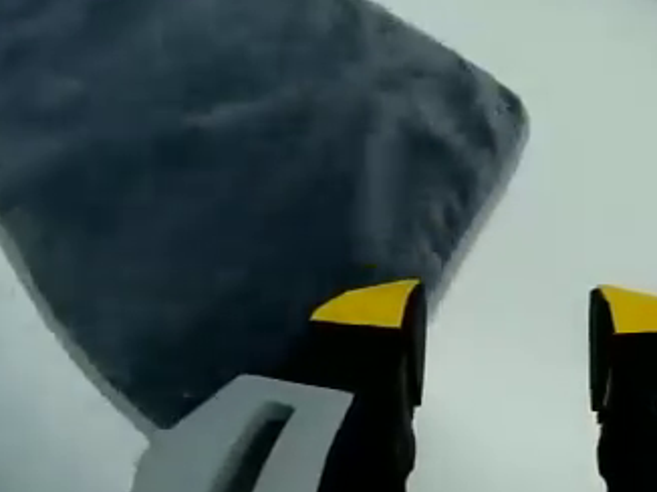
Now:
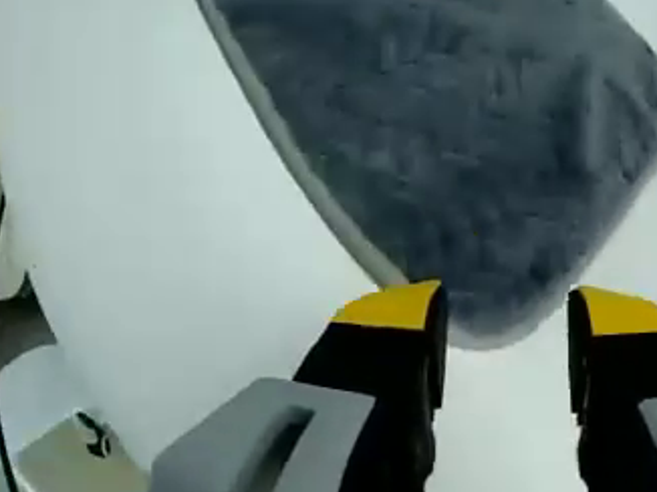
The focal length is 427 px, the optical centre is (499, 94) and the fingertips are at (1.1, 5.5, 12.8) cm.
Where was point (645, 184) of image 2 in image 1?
[485, 221]
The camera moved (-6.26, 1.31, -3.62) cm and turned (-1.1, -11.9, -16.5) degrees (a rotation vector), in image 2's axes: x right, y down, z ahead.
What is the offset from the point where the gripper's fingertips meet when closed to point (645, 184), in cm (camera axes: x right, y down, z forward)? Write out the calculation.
Same point in image 1: (485, 221)
Lens distortion: too large to triangulate
Depth by eye ≈ 28.3 cm
Right of the camera ≈ 10.3 cm
Down from the camera ≈ 6.3 cm
Offset = (right, down, depth) - fingertips = (10.3, 6.3, 28.3) - (1.1, 5.5, 12.8) = (9.2, 0.8, 15.5) cm
Between the fingers? no
